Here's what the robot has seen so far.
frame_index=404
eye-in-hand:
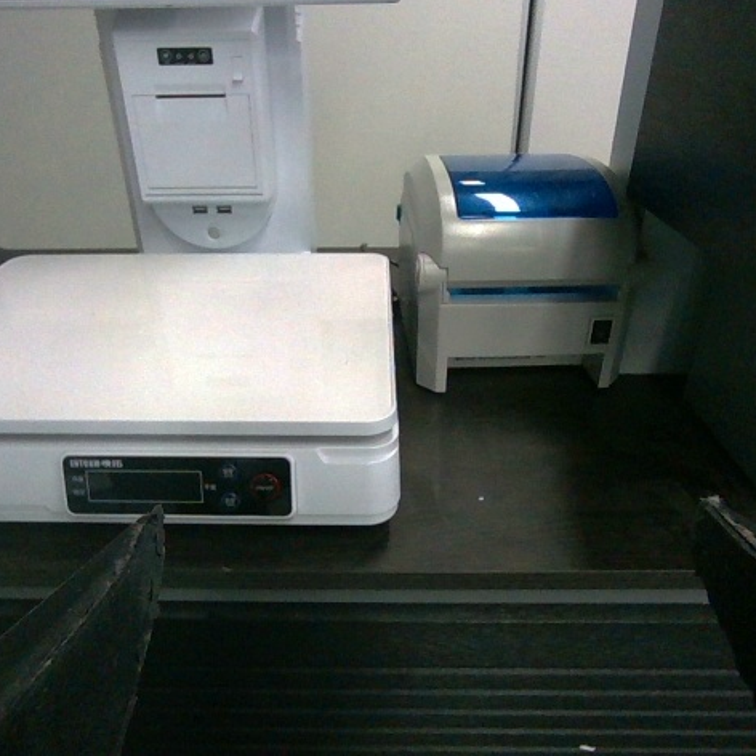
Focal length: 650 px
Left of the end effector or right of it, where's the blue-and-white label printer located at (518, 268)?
Right.
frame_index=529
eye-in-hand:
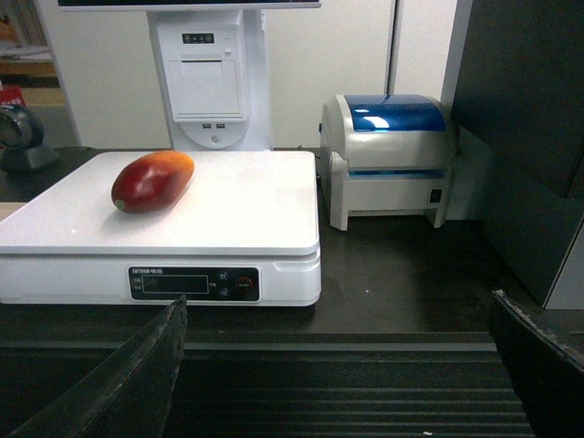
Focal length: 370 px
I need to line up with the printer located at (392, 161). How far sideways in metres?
0.113 m to the right.
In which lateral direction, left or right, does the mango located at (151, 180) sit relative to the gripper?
Left.
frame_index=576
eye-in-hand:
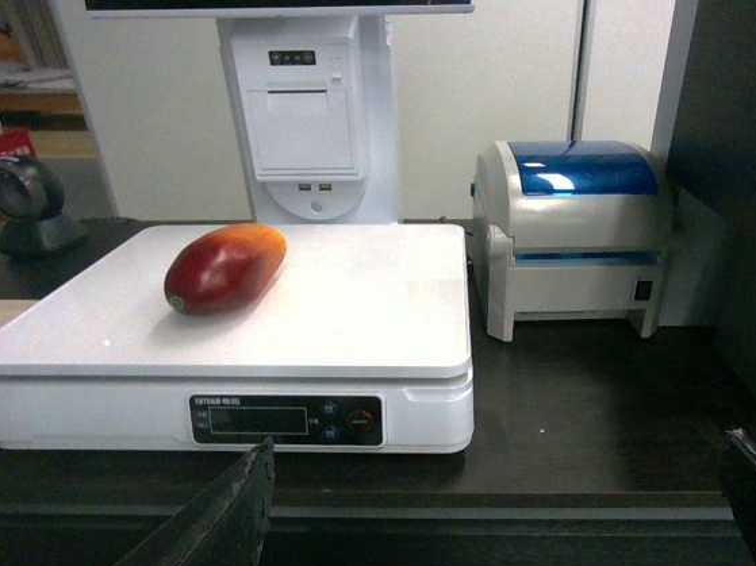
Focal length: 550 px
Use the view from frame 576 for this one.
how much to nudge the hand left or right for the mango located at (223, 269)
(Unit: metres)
0.167 m to the left.
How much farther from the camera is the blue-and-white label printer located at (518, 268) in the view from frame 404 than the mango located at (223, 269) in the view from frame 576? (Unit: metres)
0.107 m.
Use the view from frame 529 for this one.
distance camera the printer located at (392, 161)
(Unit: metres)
0.497 m.
